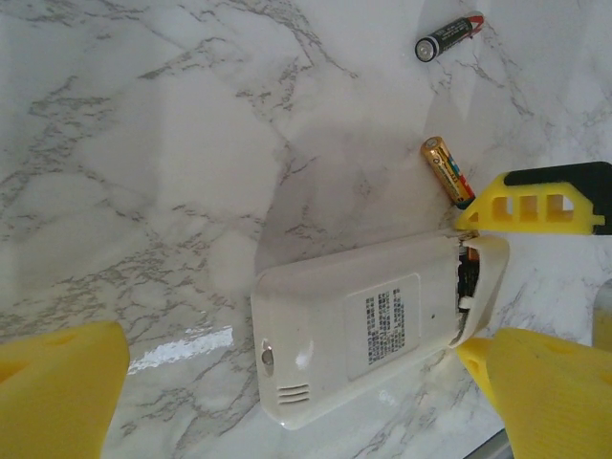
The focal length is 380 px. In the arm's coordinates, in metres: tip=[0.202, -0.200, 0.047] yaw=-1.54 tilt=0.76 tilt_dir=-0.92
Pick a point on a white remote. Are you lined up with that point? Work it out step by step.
White remote: pixel (368, 330)
Spot straight below the gripper: (249, 312)
Gap right in the image ≈ 0.043 m
Gap up in the image ≈ -0.012 m
Image right, in the arm's axes = (cos(yaw), sin(yaw)) = (cos(-1.54), sin(-1.54)) = (0.031, -1.000)
Image up, in the arm's axes = (-sin(yaw), cos(yaw)) = (1.000, 0.031)
Move = gap right × image right + gap up × image up = 0.043 × (0.031, -1.000) + (-0.012) × (1.000, 0.031) = (-0.011, -0.043) m
Target = tip + move = (0.202, -0.200) + (-0.011, -0.043) = (0.191, -0.243) m
Distance to move = √((-0.011)² + (-0.043)²) = 0.044 m
Lined up (within 0.02 m)? 0.044 ≥ 0.02, so no
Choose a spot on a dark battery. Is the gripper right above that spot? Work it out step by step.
Dark battery: pixel (448, 36)
Spot straight below the gripper: (249, 312)
Gap right in the image ≈ 0.094 m
Gap up in the image ≈ 0.105 m
Image right, in the arm's axes = (cos(yaw), sin(yaw)) = (cos(-1.54), sin(-1.54)) = (0.031, -1.000)
Image up, in the arm's axes = (-sin(yaw), cos(yaw)) = (1.000, 0.031)
Move = gap right × image right + gap up × image up = 0.094 × (0.031, -1.000) + 0.105 × (1.000, 0.031) = (0.108, -0.091) m
Target = tip + move = (0.202, -0.200) + (0.108, -0.091) = (0.310, -0.291) m
Distance to move = √(0.108² + (-0.091)²) = 0.141 m
Lined up (within 0.02 m)? 0.141 ≥ 0.02, so no
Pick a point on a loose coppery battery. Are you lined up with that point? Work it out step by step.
Loose coppery battery: pixel (448, 169)
Spot straight below the gripper: (249, 312)
Gap right in the image ≈ 0.101 m
Gap up in the image ≈ 0.049 m
Image right, in the arm's axes = (cos(yaw), sin(yaw)) = (cos(-1.54), sin(-1.54)) = (0.031, -1.000)
Image up, in the arm's axes = (-sin(yaw), cos(yaw)) = (1.000, 0.031)
Move = gap right × image right + gap up × image up = 0.101 × (0.031, -1.000) + 0.049 × (1.000, 0.031) = (0.052, -0.099) m
Target = tip + move = (0.202, -0.200) + (0.052, -0.099) = (0.254, -0.299) m
Distance to move = √(0.052² + (-0.099)²) = 0.112 m
Lined up (within 0.02 m)? 0.112 ≥ 0.02, so no
